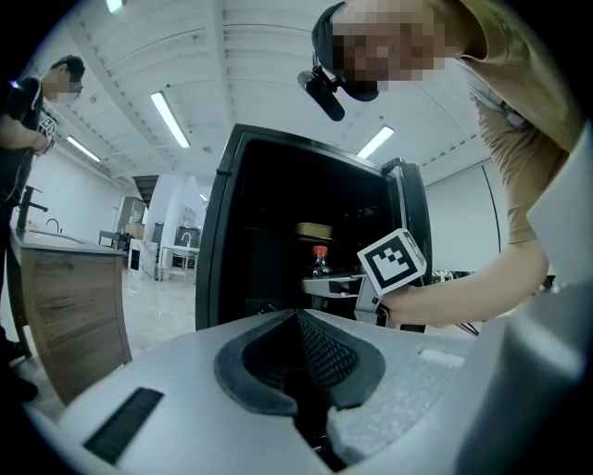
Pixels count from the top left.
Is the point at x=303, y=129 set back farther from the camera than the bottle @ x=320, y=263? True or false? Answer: True.
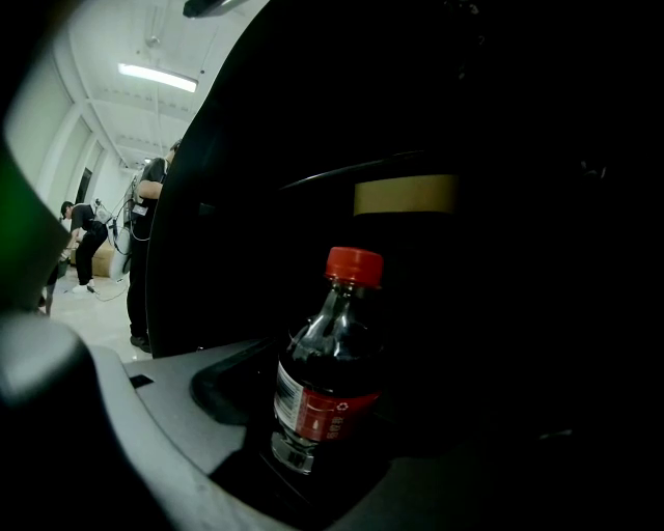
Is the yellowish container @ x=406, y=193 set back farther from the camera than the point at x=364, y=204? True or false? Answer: False.
